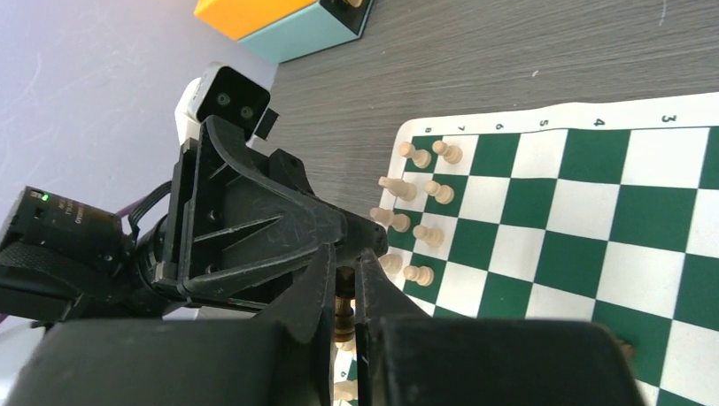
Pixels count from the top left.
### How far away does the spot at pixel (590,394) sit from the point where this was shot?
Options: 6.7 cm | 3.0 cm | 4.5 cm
3.0 cm

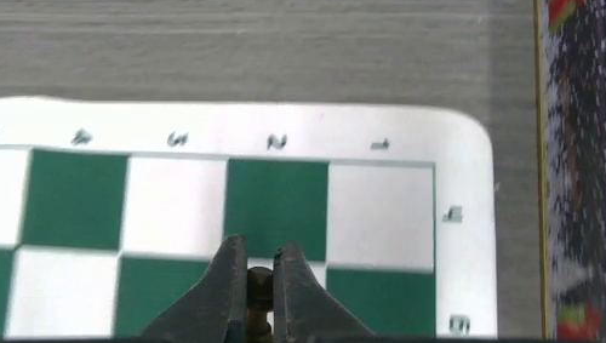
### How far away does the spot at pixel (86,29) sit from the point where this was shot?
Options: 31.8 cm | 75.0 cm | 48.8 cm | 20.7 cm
20.7 cm

